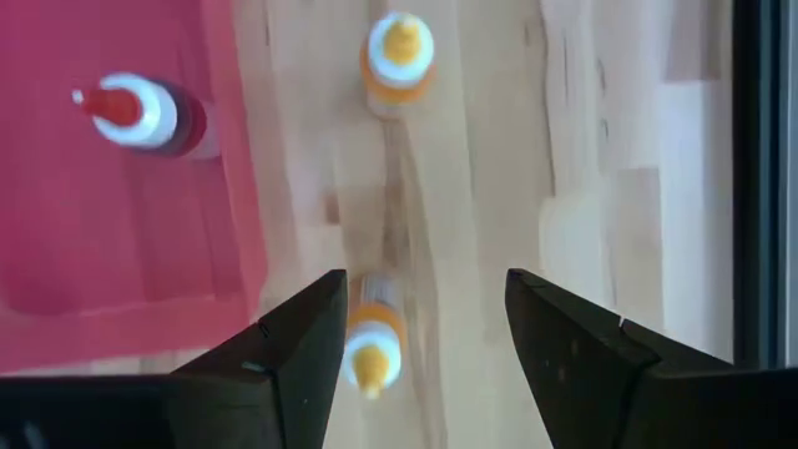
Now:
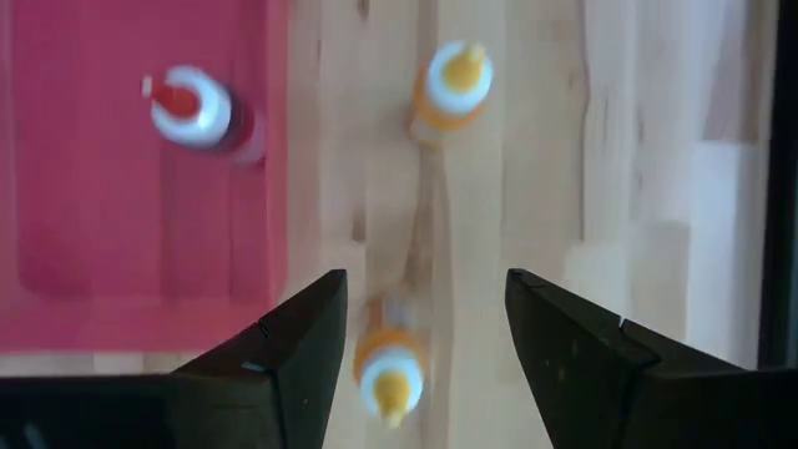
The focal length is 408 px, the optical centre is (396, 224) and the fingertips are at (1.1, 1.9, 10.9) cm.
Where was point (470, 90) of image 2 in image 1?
[413, 60]
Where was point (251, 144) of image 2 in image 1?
[207, 139]
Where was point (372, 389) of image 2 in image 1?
[350, 364]
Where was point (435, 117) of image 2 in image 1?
[386, 91]
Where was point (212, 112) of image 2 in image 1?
[156, 114]
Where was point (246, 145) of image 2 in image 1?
[203, 141]
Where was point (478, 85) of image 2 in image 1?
[420, 54]
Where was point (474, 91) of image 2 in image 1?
[417, 60]
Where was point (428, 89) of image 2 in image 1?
[371, 64]
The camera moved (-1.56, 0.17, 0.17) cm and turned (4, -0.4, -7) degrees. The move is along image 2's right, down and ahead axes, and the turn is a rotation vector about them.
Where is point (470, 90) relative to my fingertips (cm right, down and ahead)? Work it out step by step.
Same point in image 1: (413, 60)
Lens distortion: small
With the camera's turn undone = (413, 60) rotated by (-4, 0.4, 7) degrees = (433, 95)
Shift in x = 433 - 470 = -37 px
Pixels from centre = 433 - 396 = 37 px
Depth = (focal length * move right - pixels from centre * move ahead) / shift = (408 * (-1.56) - 37 * 0.17) / (-37) = (-636.48 - 6.29) / (-37) = -642.77 / (-37) = 17.4 cm
Right of the camera = (x - centre x) * depth / focal length = (470 - 396) * 17.4 / 408 = 3.2 cm
Down from the camera = (y - centre y) * depth / focal length = (90 - 224) * 17.4 / 408 = -5.7 cm
From the fingertips = (right, down, depth) - fingertips = (3.2, -5.7, 17.4) - (1.1, 1.9, 10.9) = (2.1, -7.6, 6.5) cm
Between the fingers? no
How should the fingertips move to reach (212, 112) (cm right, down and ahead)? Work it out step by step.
Same point in image 1: (156, 114)
Lens distortion: small
With the camera's turn undone = (156, 114) rotated by (-4, 0.4, 7) degrees = (177, 117)
Shift in x = 177 - 212 = -35 px
Pixels from centre = 177 - 396 = -219 px
Depth = (focal length * move right - pixels from centre * move ahead) / shift = (408 * (-1.56) - (-219) * 0.17) / (-35) = (-636.48 - (-37.23)) / (-35) = -599.25 / (-35) = 17.1 cm
Right of the camera = (x - centre x) * depth / focal length = (212 - 396) * 17.1 / 408 = -7.7 cm
Down from the camera = (y - centre y) * depth / focal length = (112 - 224) * 17.1 / 408 = -4.7 cm
From the fingertips = (right, down, depth) - fingertips = (-7.7, -4.7, 17.1) - (1.1, 1.9, 10.9) = (-8.8, -6.6, 6.2) cm
Between the fingers? no
